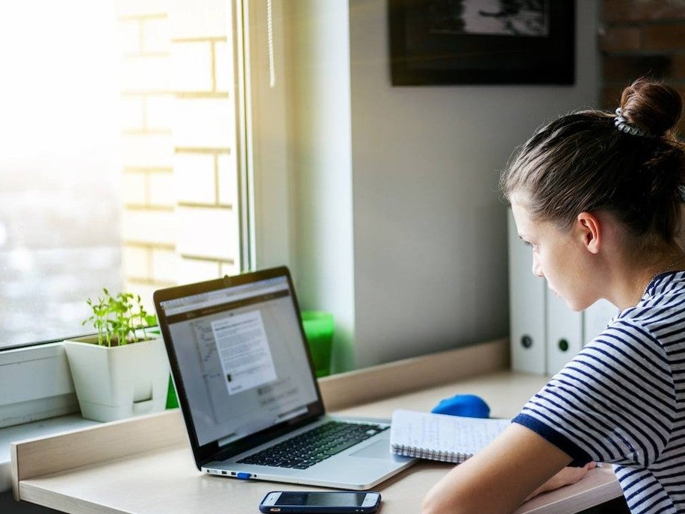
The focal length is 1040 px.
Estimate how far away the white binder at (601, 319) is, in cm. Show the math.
Edge pixels: (583, 341), (617, 308)
Real size ~ 10.4 cm
Apparent size = sqrt((617 - 583)**2 + (341 - 308)**2) = 47 px
Depth = focal length * real size / apparent size = 1040 * 10.4 / 47 = 230.1 cm
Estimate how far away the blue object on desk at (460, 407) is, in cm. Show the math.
Edge pixels: (432, 408), (490, 412)
Real size ~ 10.5 cm
Apparent size = sqrt((490 - 432)**2 + (412 - 408)**2) = 58 px
Depth = focal length * real size / apparent size = 1040 * 10.5 / 58 = 188.3 cm
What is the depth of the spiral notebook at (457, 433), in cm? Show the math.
Edge pixels: (392, 415), (509, 425)
Real size ~ 19.4 cm
Apparent size = sqrt((509 - 392)**2 + (425 - 415)**2) = 117 px
Depth = focal length * real size / apparent size = 1040 * 19.4 / 117 = 172.4 cm
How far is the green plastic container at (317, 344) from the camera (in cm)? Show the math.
Edge pixels: (316, 311), (328, 375)
Real size ~ 13.6 cm
Apparent size = sqrt((328 - 316)**2 + (375 - 311)**2) = 65 px
Depth = focal length * real size / apparent size = 1040 * 13.6 / 65 = 217.6 cm
